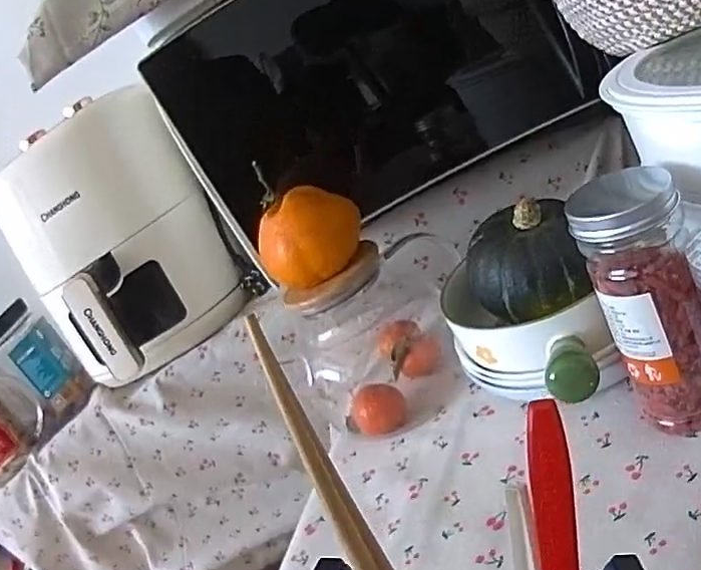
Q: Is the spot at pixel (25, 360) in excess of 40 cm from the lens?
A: yes
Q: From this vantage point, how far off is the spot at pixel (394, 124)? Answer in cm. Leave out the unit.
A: 54.8
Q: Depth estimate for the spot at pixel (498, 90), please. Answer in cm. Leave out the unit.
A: 54.2
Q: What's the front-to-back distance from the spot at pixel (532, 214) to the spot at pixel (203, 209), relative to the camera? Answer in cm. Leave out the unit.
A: 26.8
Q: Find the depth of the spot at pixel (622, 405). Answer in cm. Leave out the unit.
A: 35.9
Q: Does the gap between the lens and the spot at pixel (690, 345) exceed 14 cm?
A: yes
